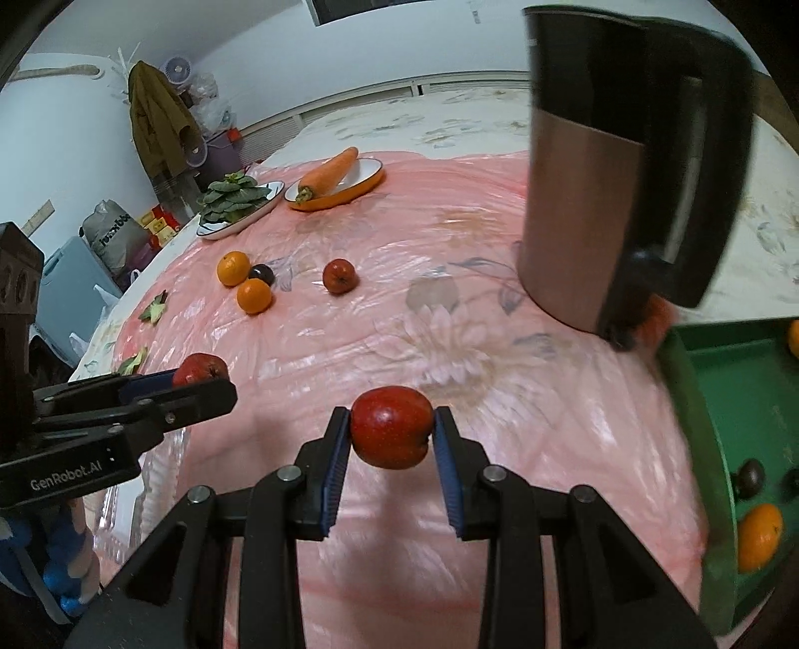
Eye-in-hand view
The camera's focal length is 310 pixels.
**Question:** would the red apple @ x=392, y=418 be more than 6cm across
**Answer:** no

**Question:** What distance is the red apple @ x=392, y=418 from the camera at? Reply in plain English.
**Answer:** 10.3cm.

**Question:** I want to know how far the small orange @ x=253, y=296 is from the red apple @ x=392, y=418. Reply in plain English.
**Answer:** It comes to 23.9cm.

